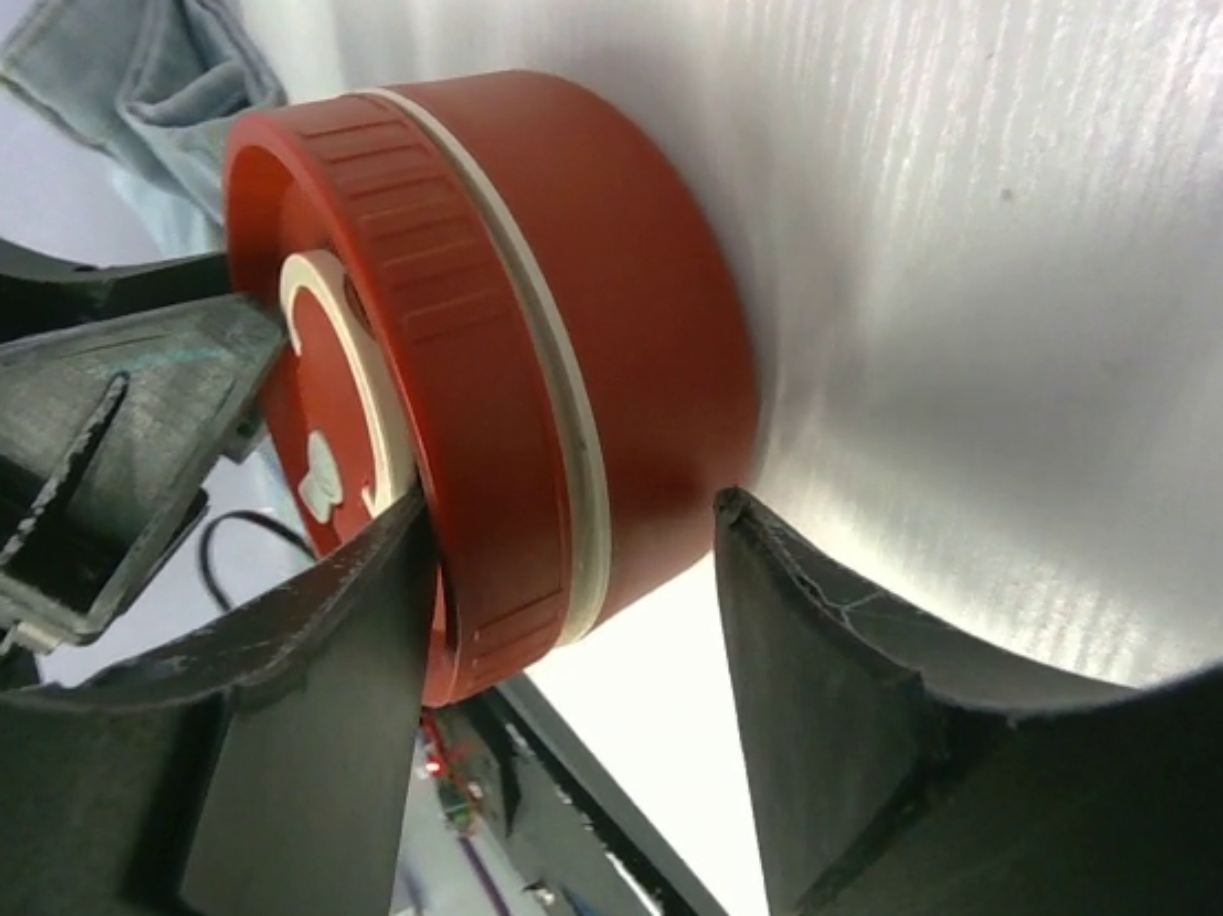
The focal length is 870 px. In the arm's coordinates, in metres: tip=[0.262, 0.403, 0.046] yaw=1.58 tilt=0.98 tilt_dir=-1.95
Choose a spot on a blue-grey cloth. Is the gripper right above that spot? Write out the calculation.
Blue-grey cloth: at (129, 51)
Going straight down, the gripper lands at: (727, 430)
Gap right in the image: about -0.290 m
Gap up in the image: about 0.031 m
Image right, in the arm's axes = (cos(yaw), sin(yaw)) = (cos(1.58), sin(1.58)) = (-0.009, 1.000)
Image up, in the arm's axes = (-sin(yaw), cos(yaw)) = (-1.000, -0.009)
Move = gap right * image right + gap up * image up = -0.290 * (-0.009, 1.000) + 0.031 * (-1.000, -0.009) = (-0.028, -0.290) m
Goal = tip + move = (0.262, 0.403) + (-0.028, -0.290) = (0.234, 0.113) m
Distance to move = sqrt((-0.028)^2 + (-0.290)^2) = 0.291 m
Lined up (within 0.02 m)? 0.291 >= 0.02, so no
